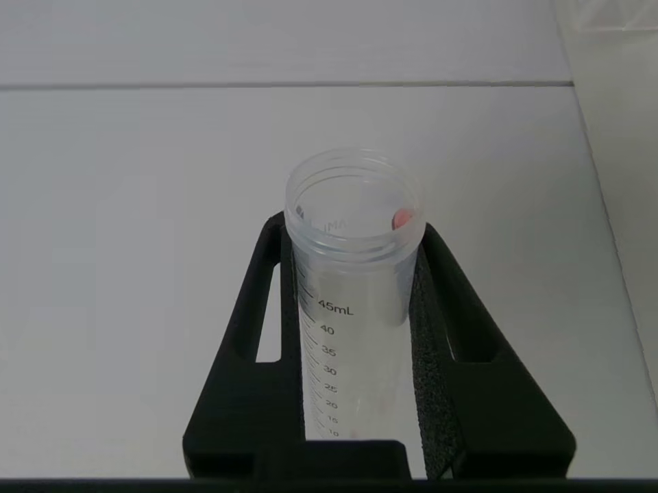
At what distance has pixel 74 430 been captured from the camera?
0.298 m

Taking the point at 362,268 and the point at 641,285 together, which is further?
the point at 641,285

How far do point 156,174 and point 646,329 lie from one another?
41.1 centimetres

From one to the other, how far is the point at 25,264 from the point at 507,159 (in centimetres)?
40.1

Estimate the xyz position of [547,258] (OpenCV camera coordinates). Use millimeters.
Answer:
(182, 10, 374)

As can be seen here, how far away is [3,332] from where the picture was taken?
30.8 centimetres

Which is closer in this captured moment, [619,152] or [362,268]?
[362,268]

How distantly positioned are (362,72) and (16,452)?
0.397 m

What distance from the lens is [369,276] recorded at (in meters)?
0.105

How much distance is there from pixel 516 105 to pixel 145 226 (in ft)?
1.117

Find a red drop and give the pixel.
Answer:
[402, 218]

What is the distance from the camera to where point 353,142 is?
14.89 inches

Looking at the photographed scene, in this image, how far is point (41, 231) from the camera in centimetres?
32.8

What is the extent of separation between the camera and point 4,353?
305 millimetres

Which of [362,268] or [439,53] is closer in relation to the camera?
[362,268]

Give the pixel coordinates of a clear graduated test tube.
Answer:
(350,286)

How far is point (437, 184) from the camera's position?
1.237 feet

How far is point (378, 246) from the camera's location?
102 mm

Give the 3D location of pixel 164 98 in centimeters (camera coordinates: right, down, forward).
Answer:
(-14.0, -12.6, 36.8)
